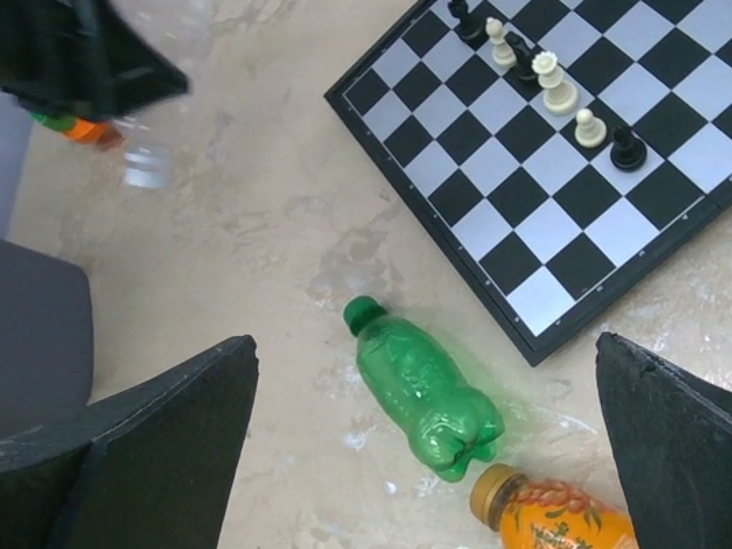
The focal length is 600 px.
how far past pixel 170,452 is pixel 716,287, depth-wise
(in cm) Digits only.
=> 25.6
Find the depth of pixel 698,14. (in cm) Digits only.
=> 38.6
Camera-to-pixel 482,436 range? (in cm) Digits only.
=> 36.6
